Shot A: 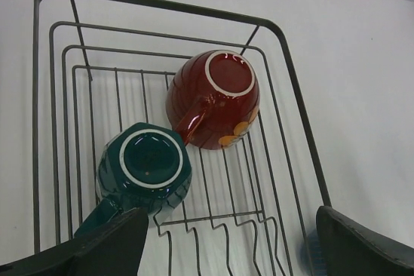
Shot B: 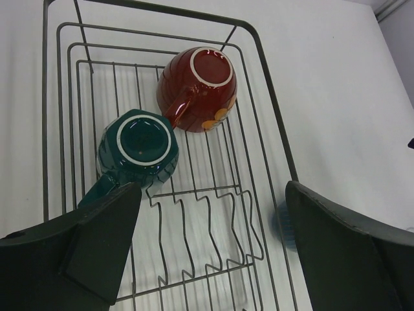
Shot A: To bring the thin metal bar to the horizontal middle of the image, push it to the right.
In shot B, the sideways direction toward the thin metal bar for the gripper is left.
